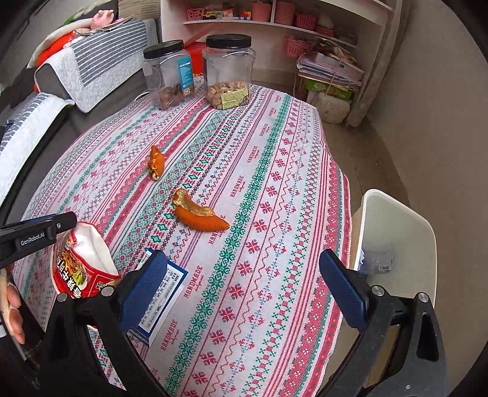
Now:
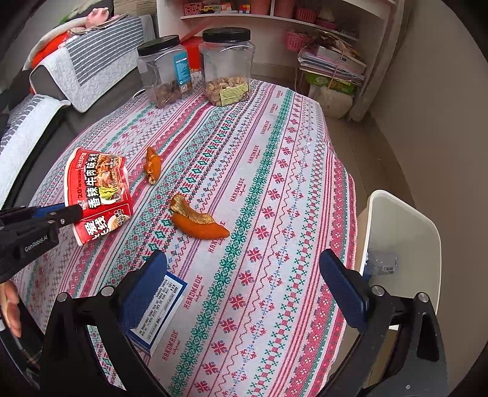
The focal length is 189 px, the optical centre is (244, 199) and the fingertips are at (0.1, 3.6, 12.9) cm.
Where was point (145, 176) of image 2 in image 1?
[149, 172]
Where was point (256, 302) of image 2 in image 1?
[254, 292]
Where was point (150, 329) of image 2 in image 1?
[150, 317]
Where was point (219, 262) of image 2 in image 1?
[219, 253]
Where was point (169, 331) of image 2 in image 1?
[169, 320]
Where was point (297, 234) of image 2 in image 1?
[293, 228]
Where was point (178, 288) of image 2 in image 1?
[179, 276]
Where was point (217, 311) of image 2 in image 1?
[217, 300]
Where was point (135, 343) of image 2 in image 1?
[134, 332]
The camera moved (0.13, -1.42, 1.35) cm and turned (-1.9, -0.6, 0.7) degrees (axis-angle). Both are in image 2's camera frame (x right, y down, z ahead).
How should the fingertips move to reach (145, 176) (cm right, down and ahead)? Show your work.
Same point in image 1: (149, 172)
Lens distortion: too large to triangulate
Depth by eye ≈ 26.2 cm
Right of the camera ≈ -15.3 cm
Down from the camera ≈ -3.6 cm
From the fingertips = (right, down, depth) − fingertips = (-15.3, -3.6, 26.2) − (0.1, 3.6, 12.9) = (-15.4, -7.2, 13.3) cm
Between the fingers? no
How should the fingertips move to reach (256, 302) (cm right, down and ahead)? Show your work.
Same point in image 1: (254, 292)
Lens distortion: too large to triangulate
Depth by eye ≈ 18.0 cm
Right of the camera ≈ 1.3 cm
Down from the camera ≈ 11.0 cm
From the fingertips = (right, down, depth) − fingertips = (1.3, 11.0, 18.0) − (0.1, 3.6, 12.9) = (1.2, 7.4, 5.1) cm
Between the fingers? no
